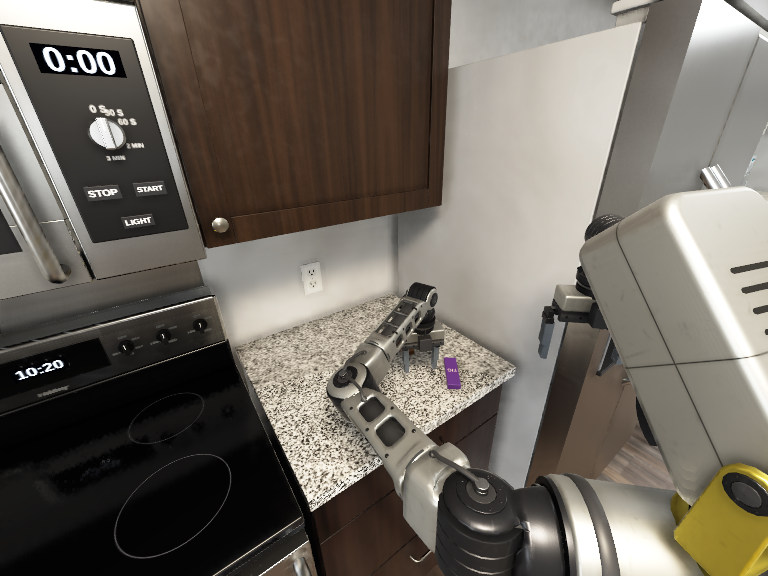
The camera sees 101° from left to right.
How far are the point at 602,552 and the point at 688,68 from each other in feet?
2.376

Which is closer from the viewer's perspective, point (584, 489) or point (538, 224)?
point (584, 489)

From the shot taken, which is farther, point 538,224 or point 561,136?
point 538,224

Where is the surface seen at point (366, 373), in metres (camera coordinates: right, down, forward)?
(-0.031, 0.153, 0.569)

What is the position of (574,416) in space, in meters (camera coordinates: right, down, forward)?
(0.514, 0.347, 0.856)

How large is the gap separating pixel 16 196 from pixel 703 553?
0.762m

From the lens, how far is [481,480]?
339 millimetres

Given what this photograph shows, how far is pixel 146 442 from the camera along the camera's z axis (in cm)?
72.7

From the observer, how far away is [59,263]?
45.4 cm

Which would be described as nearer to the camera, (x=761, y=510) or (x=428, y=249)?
(x=761, y=510)

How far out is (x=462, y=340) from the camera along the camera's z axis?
1.065 m

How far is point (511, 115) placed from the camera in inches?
30.14

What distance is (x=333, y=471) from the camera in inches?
25.90

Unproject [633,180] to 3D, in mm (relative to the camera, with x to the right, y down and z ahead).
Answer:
(477, -205, 606)

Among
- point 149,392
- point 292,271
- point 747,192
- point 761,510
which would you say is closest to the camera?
point 761,510

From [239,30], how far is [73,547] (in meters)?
0.933

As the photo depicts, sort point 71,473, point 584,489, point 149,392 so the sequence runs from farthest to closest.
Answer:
point 149,392 > point 71,473 > point 584,489

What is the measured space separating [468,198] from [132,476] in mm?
1047

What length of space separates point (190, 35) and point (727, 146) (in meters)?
1.257

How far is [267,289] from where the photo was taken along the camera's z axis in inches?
42.05

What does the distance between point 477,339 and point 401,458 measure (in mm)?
717

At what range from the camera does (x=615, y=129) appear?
0.610 m

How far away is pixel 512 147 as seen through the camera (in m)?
0.785
